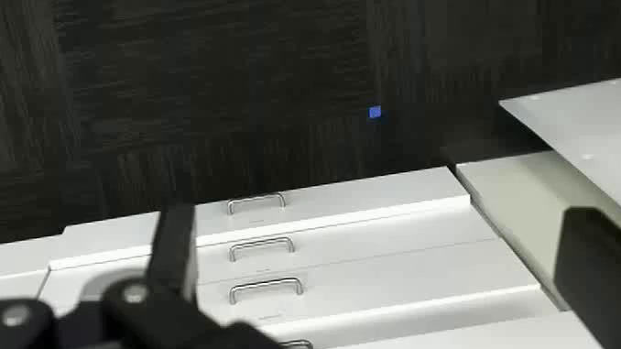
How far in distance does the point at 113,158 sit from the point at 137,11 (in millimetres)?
315

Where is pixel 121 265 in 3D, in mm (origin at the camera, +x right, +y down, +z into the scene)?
(-336, 161, 1170)

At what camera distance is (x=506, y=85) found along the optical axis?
1.444 m

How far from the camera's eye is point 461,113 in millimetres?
1454

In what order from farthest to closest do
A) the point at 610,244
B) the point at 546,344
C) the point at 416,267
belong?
the point at 416,267
the point at 546,344
the point at 610,244

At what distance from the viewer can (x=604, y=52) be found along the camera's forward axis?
1.443 metres

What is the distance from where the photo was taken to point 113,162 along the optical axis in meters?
1.401

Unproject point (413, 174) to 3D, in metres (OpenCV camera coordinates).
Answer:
(0.201, 0.000, 1.349)

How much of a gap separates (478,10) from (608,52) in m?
0.296

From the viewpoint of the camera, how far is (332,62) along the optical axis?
4.522 feet

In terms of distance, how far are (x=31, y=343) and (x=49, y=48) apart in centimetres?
131.8

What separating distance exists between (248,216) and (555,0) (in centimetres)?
75.2

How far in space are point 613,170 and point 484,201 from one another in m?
0.214

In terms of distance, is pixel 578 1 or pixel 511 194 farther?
pixel 578 1

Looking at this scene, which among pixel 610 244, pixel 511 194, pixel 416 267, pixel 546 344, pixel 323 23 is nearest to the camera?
pixel 610 244

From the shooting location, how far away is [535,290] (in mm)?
966

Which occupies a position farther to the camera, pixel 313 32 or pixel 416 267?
pixel 313 32

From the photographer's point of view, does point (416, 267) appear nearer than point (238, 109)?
Yes

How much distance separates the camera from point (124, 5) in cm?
128.3

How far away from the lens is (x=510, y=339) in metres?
0.801

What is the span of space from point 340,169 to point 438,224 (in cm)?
34.5

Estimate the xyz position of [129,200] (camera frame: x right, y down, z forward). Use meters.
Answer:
(-0.395, 0.056, 1.437)

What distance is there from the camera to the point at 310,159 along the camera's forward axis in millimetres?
1451
